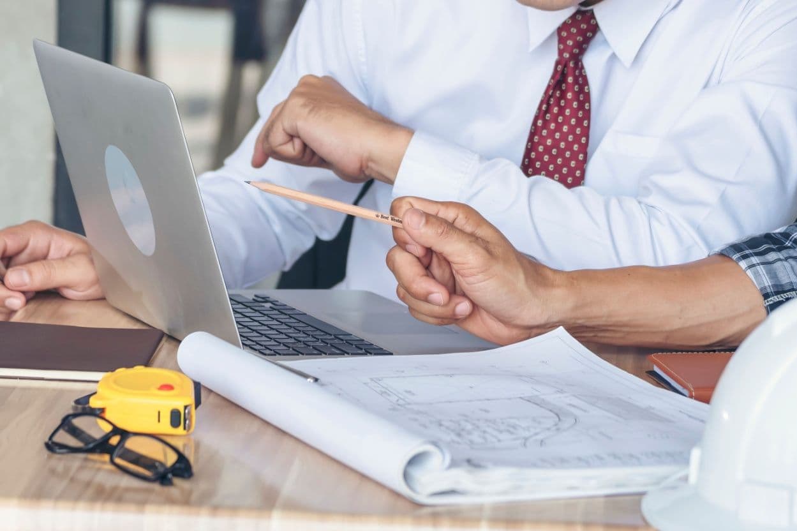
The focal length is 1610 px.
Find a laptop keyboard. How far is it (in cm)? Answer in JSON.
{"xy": [292, 330], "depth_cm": 167.4}
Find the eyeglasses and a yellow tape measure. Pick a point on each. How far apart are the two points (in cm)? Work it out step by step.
Eyeglasses: at (120, 448), depth ≈ 124.9 cm
Yellow tape measure: at (147, 401), depth ≈ 128.9 cm
Gap in the image plane ≈ 3.6 cm
Depth gap = 128.9 - 124.9 = 4.0 cm
Straight-line distance = sqrt(gap in the image plane^2 + depth gap^2) = sqrt(3.6^2 + 4.0^2) = 5.4 cm
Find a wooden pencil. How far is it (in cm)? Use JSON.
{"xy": [329, 203], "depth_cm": 156.2}
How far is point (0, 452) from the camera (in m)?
1.27
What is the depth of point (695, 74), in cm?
214.8
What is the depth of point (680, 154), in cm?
201.4
